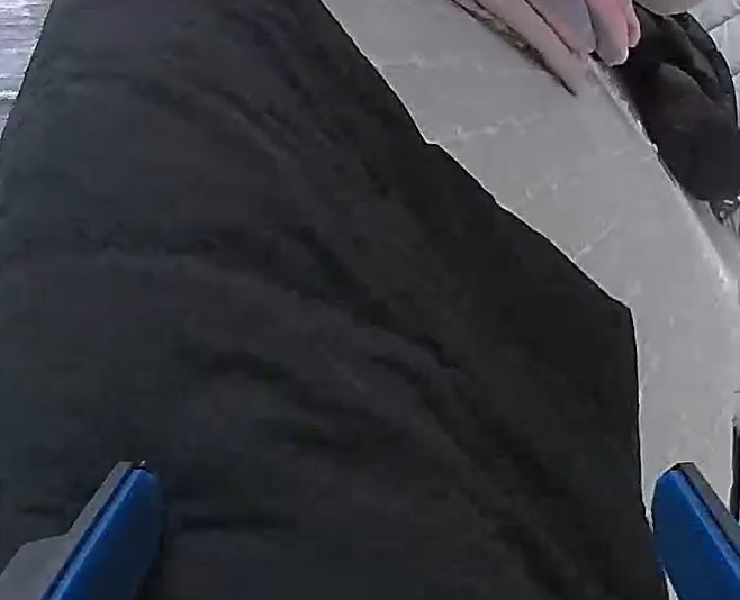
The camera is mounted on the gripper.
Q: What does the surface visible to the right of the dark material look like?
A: Pale grey with faint lighter lines
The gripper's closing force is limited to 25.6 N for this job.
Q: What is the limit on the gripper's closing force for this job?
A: The closing force is limited to 25.6 N.
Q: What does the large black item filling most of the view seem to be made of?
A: Fabric
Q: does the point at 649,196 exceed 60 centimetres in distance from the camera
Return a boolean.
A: true
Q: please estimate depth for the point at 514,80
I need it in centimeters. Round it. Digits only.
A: 77
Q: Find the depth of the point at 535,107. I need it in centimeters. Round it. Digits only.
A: 79
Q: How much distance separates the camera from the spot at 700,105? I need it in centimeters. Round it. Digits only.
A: 133
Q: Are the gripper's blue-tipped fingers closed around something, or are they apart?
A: The fingers are apart, with nothing clearly gripped between them.
